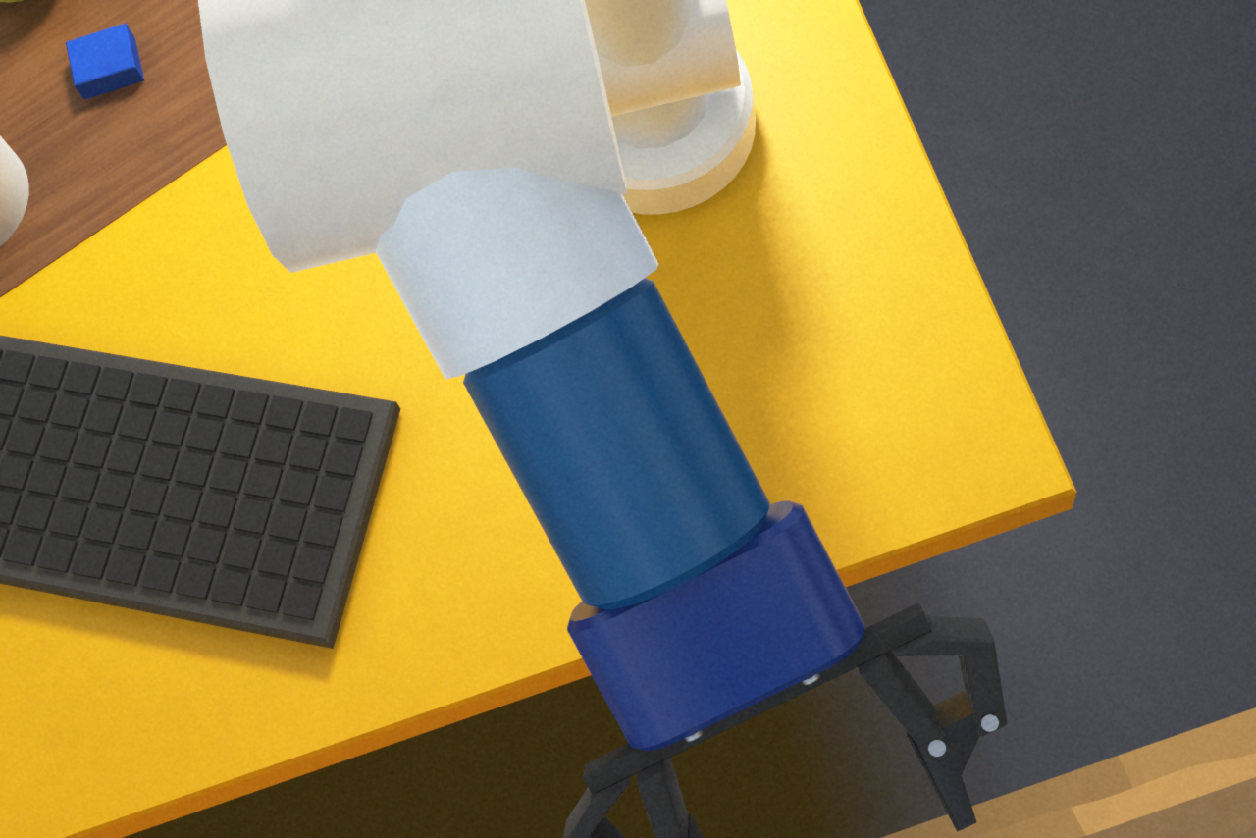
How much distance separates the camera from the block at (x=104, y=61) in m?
1.078

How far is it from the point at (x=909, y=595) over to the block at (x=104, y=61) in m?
0.896

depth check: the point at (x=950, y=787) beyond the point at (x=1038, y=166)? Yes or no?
No

